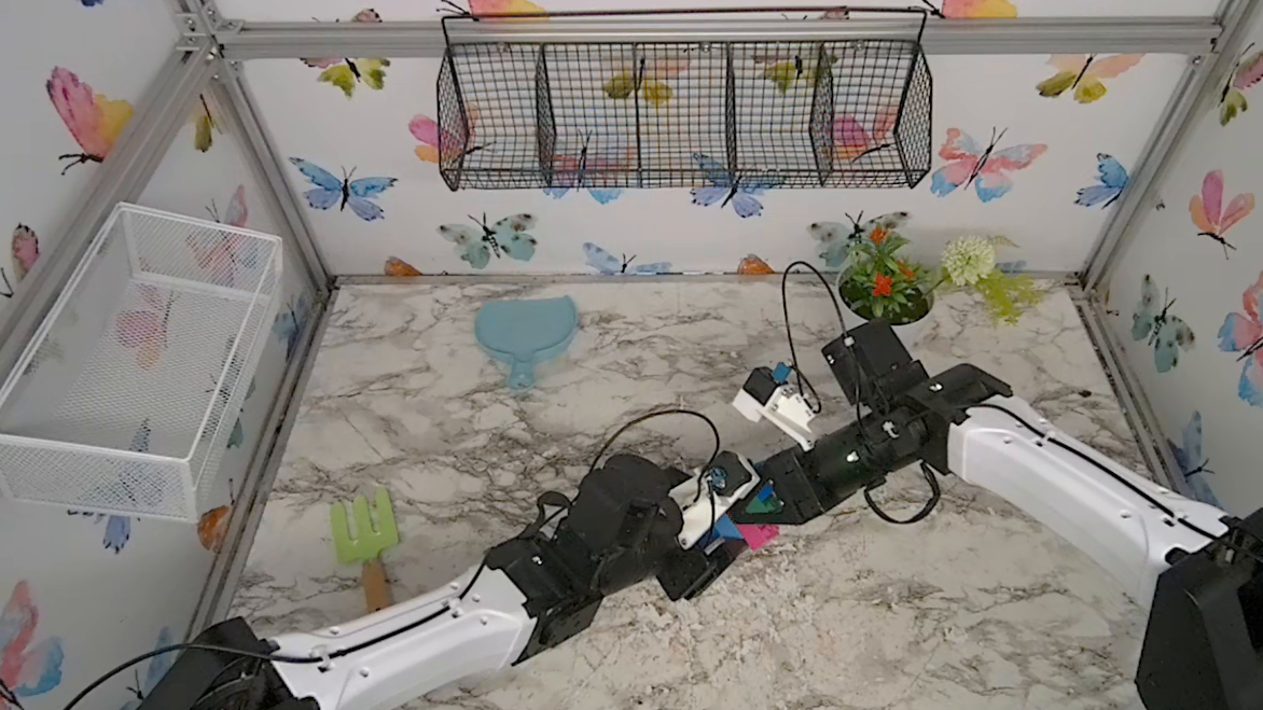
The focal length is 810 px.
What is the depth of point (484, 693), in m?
0.853
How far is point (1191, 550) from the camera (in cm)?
47.3
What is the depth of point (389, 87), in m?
1.020
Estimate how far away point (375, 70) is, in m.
1.007
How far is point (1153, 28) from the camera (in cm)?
94.4
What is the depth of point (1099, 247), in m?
1.210
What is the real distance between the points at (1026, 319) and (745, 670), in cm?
67.4
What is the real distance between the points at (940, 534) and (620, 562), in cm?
47.5
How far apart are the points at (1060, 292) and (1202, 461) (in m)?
0.314
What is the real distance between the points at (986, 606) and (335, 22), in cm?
101.2
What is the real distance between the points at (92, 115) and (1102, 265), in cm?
130.5
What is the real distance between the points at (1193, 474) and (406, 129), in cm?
112.1
